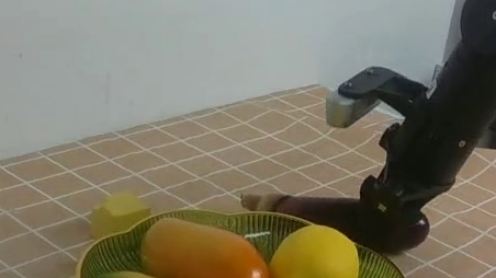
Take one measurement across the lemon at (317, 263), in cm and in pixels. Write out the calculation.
Real size ≈ 6.6 cm
Opposite edges: (270, 273), (358, 255)
Size in pixels = √((358 - 270)² + (273 - 255)²) = 90 px
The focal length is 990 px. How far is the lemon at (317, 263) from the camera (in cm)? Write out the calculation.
Distance from the camera = focal length · real size / size in pixels = 990 · 6.6 / 90 = 72.6 cm
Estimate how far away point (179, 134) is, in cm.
108.7
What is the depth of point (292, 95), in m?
1.249
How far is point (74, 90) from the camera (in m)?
0.986
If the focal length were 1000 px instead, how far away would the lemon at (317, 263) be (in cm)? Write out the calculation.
Distance from the camera = focal length · real size / size in pixels = 1000 · 6.6 / 90 = 73.3 cm
